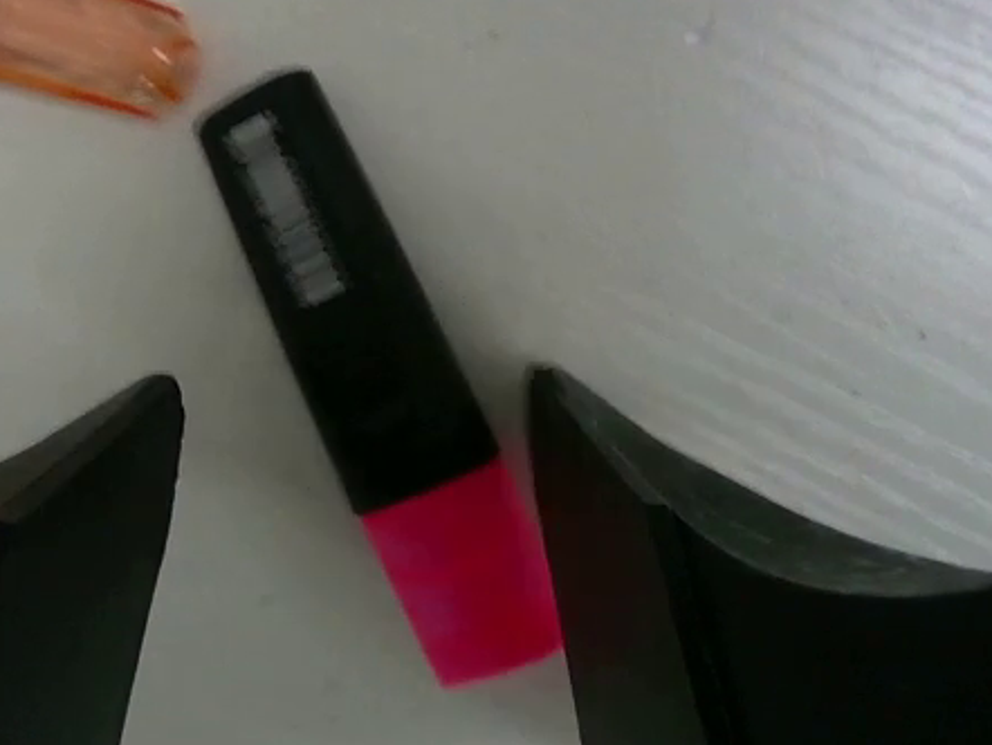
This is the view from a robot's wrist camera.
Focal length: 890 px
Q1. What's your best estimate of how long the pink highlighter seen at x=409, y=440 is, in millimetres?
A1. Approx. 106 mm.

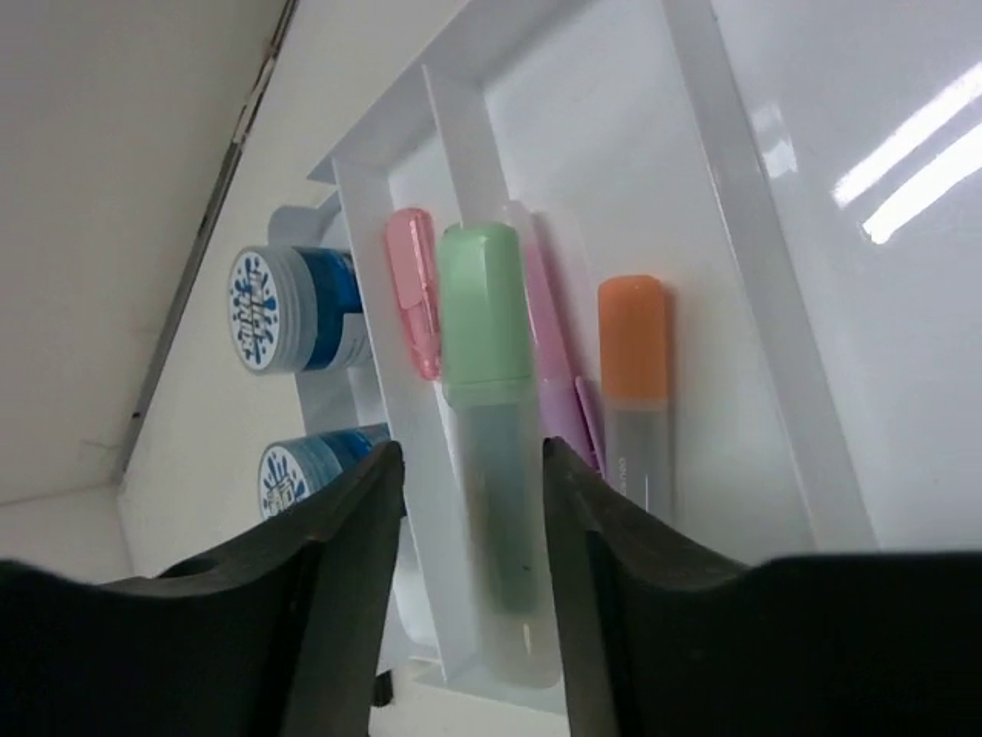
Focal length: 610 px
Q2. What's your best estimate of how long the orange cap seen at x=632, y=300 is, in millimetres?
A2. Approx. 42 mm.

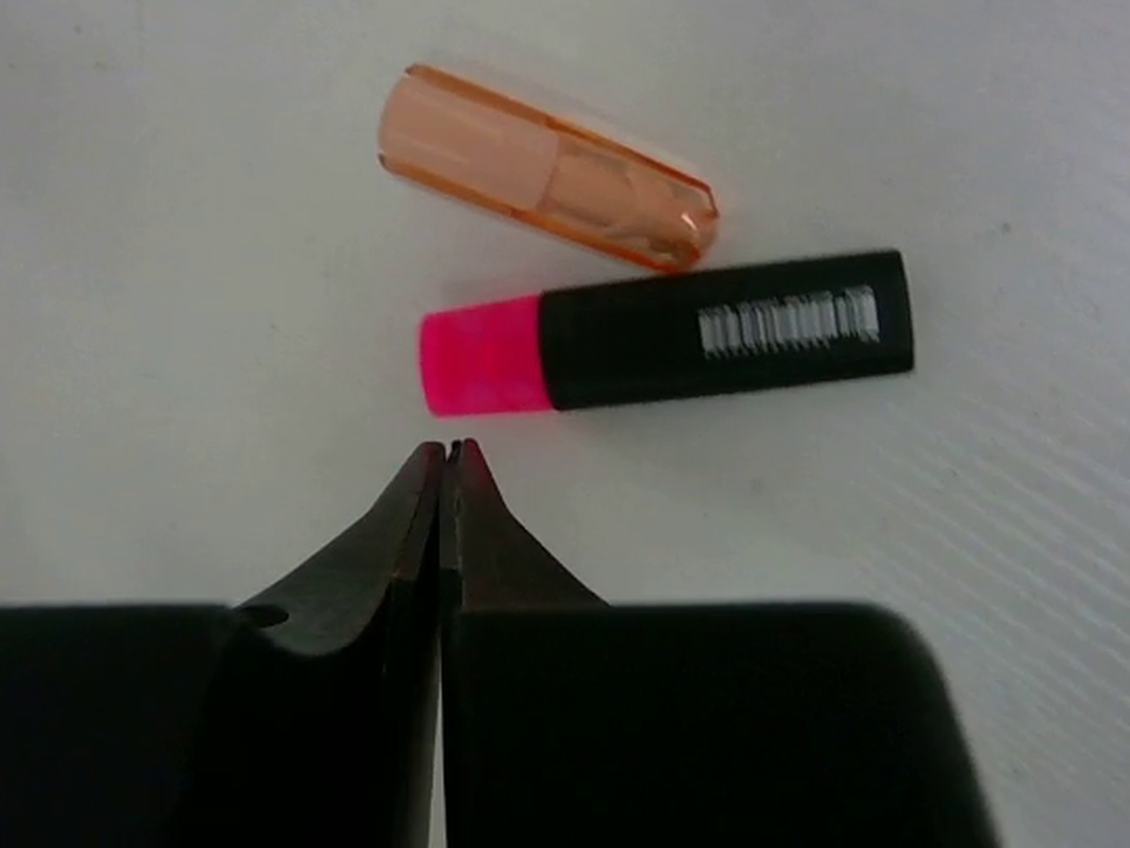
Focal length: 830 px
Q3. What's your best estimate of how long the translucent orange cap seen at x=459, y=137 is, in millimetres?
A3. Approx. 83 mm.

